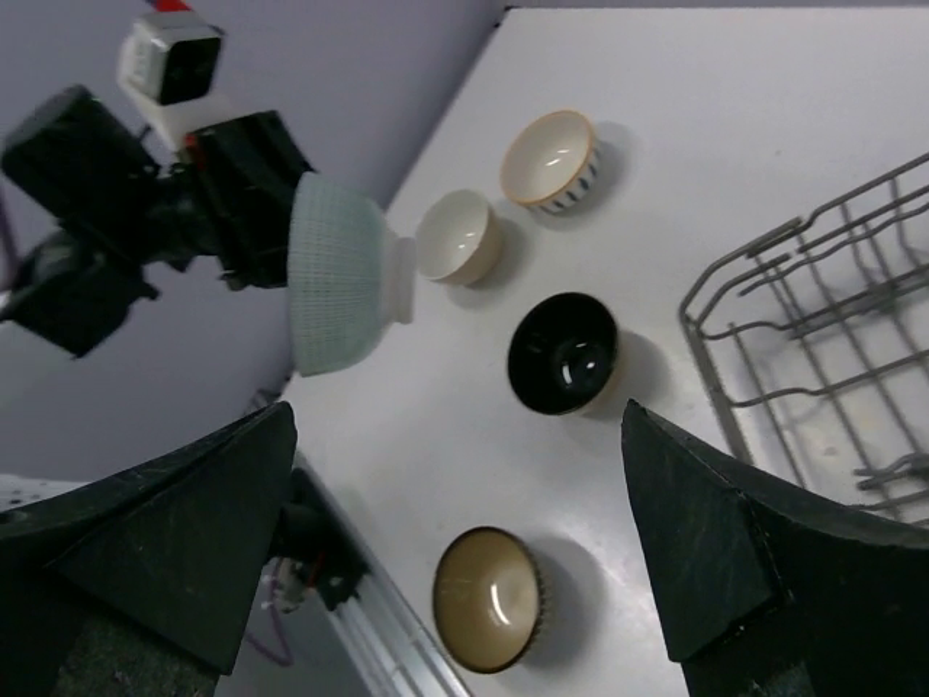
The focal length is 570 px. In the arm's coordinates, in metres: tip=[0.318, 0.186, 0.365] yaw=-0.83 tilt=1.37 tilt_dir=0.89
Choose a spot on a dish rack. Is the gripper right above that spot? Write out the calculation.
Dish rack: at (804, 323)
Spot straight below the gripper: (771, 544)
Gap right in the image ≈ 0.058 m
Gap up in the image ≈ 0.157 m
Image right, in the arm's axes = (cos(yaw), sin(yaw)) = (cos(-0.83), sin(-0.83)) = (0.675, -0.738)
Image up, in the arm's axes = (-sin(yaw), cos(yaw)) = (0.738, 0.675)
Move = gap right · image right + gap up · image up = 0.058 · (0.675, -0.738) + 0.157 · (0.738, 0.675) = (0.155, 0.063) m
New position = tip + move = (0.318, 0.186) + (0.155, 0.063) = (0.473, 0.249) m
Distance to move = √(0.155² + 0.063²) = 0.167 m
Lined up (within 0.02 m)? 0.167 ≥ 0.02, so no
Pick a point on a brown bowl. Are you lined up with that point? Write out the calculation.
Brown bowl: at (488, 588)
Spot straight below the gripper: (771, 544)
Gap right in the image ≈ -0.242 m
Gap up in the image ≈ -0.021 m
Image right, in the arm's axes = (cos(yaw), sin(yaw)) = (cos(-0.83), sin(-0.83)) = (0.675, -0.738)
Image up, in the arm's axes = (-sin(yaw), cos(yaw)) = (0.738, 0.675)
Move = gap right · image right + gap up · image up = -0.242 · (0.675, -0.738) + (-0.021) · (0.738, 0.675) = (-0.179, 0.164) m
New position = tip + move = (0.318, 0.186) + (-0.179, 0.164) = (0.139, 0.350) m
Distance to move = √((-0.179)² + 0.164²) = 0.243 m
Lined up (within 0.02 m)? 0.243 ≥ 0.02, so no
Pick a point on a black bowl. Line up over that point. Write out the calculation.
Black bowl: at (562, 359)
Spot straight below the gripper: (771, 544)
Gap right in the image ≈ -0.146 m
Gap up in the image ≈ 0.178 m
Image right, in the arm's axes = (cos(yaw), sin(yaw)) = (cos(-0.83), sin(-0.83)) = (0.675, -0.738)
Image up, in the arm's axes = (-sin(yaw), cos(yaw)) = (0.738, 0.675)
Move = gap right · image right + gap up · image up = -0.146 · (0.675, -0.738) + 0.178 · (0.738, 0.675) = (0.033, 0.228) m
New position = tip + move = (0.318, 0.186) + (0.033, 0.228) = (0.351, 0.414) m
Distance to move = √(0.033² + 0.228²) = 0.230 m
Lined up to begin with (within 0.02 m)? 0.230 ≥ 0.02, so no
